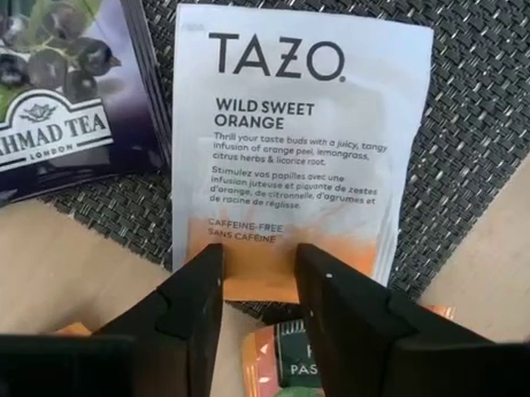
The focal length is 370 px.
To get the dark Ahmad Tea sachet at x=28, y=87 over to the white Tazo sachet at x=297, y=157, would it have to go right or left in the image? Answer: Right.
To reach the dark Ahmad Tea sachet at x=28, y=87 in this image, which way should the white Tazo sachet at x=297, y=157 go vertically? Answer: Up.
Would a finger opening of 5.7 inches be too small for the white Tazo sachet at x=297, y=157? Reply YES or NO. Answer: NO.
